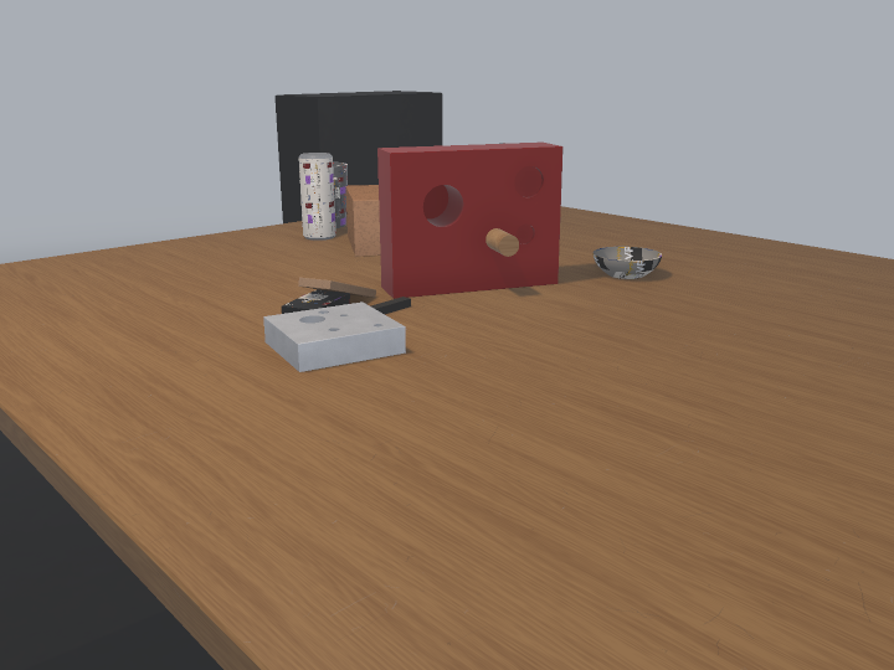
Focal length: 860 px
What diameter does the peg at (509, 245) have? About 2.6 centimetres
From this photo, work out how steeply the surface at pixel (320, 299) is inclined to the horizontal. About 1 degree
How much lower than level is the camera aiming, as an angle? About 18 degrees
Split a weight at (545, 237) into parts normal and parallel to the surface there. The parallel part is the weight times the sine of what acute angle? About 90 degrees
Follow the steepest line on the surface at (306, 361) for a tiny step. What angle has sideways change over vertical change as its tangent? About 1 degree
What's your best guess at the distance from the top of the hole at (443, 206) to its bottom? About 5.8 centimetres
